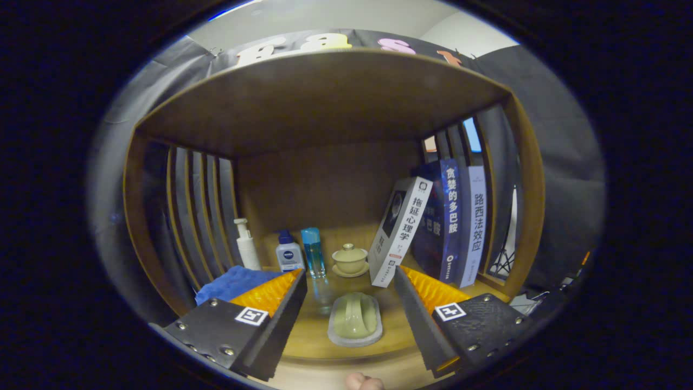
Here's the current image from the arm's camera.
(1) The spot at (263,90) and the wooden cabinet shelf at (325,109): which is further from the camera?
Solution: The wooden cabinet shelf at (325,109).
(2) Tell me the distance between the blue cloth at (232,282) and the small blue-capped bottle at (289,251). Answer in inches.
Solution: 6.2 in.
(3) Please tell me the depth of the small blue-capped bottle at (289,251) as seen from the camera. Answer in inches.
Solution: 14.4 in.
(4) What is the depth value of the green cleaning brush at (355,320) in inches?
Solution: 6.5 in.
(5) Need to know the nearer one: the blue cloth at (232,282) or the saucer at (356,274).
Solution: The blue cloth.
